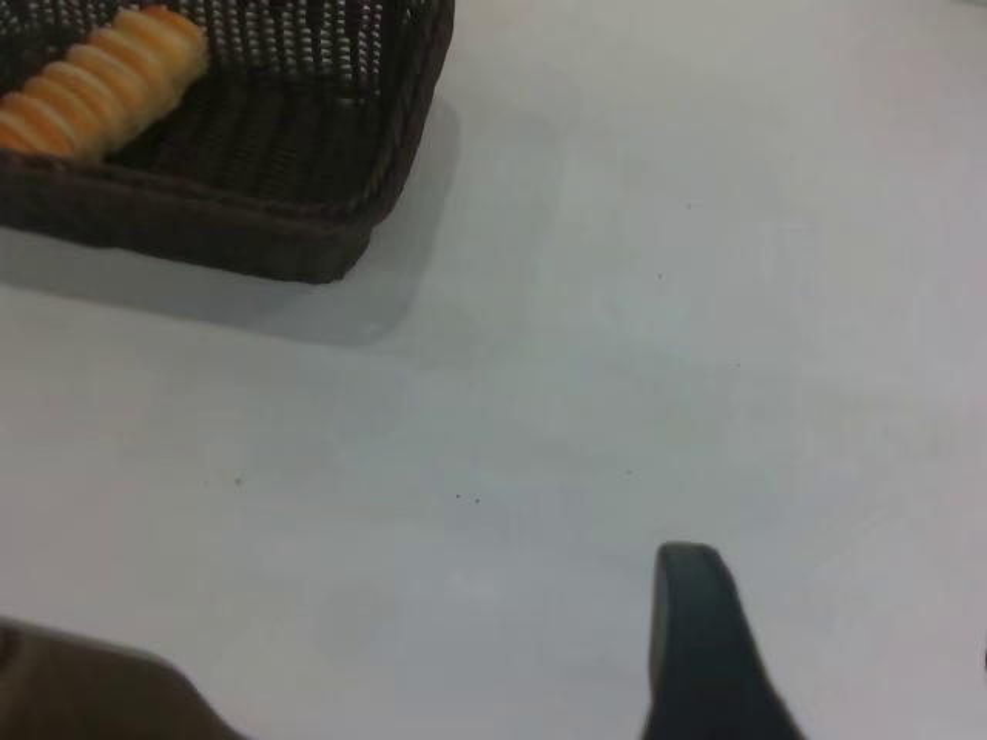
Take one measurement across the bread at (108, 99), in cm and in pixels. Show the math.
Real span ≈ 5.8 cm
Endpoints: (71, 47), (134, 134)
Span in pixels = √((134 - 71)² + (134 - 47)²) = 107 px
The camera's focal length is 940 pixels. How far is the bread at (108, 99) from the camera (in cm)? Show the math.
Depth = focal length · real span / span in pixels = 940 · 5.8 / 107 = 51.0 cm
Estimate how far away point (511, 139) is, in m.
0.596
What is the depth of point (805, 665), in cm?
43.2
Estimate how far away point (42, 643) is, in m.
0.419
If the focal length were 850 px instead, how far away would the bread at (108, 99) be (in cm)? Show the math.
Depth = focal length · real span / span in pixels = 850 · 5.8 / 107 = 46.1 cm
